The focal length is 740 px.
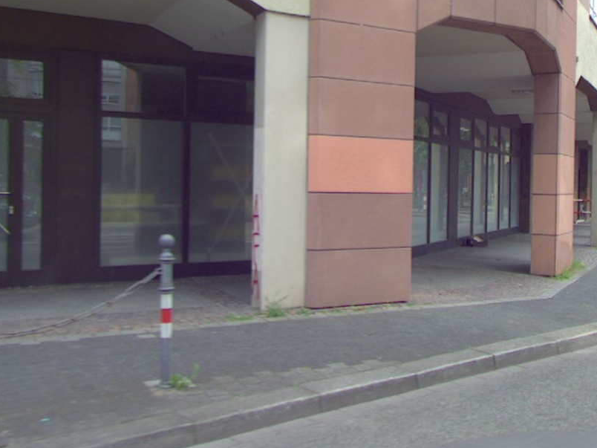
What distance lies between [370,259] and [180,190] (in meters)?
3.23

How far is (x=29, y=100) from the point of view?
939 centimetres

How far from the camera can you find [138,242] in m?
10.2

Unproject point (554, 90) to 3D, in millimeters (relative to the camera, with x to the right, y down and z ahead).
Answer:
(3986, -2001, 11149)

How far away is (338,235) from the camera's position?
8204 mm

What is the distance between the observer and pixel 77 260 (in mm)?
9773

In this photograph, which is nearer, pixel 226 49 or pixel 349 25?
pixel 349 25

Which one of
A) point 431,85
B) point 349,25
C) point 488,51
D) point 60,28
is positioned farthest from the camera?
point 431,85

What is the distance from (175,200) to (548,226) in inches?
224

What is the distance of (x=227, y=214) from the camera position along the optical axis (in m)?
10.7

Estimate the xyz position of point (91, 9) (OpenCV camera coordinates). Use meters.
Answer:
(-2.62, -2.63, 9.44)

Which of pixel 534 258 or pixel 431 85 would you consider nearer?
pixel 534 258

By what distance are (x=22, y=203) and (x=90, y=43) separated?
2147 mm

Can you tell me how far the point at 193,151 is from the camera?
34.2 ft

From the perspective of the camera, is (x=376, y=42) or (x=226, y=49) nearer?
(x=376, y=42)

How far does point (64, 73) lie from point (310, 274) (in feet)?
13.7

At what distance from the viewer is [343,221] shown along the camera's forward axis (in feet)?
27.0

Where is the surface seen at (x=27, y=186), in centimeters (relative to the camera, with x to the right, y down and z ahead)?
(-339, -46, 949)

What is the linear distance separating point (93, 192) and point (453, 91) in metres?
8.27

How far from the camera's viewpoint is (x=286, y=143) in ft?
26.2

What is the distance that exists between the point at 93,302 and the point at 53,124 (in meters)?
2.54

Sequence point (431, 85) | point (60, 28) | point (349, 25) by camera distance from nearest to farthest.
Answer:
point (349, 25), point (60, 28), point (431, 85)

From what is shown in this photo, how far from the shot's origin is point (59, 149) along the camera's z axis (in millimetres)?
9584
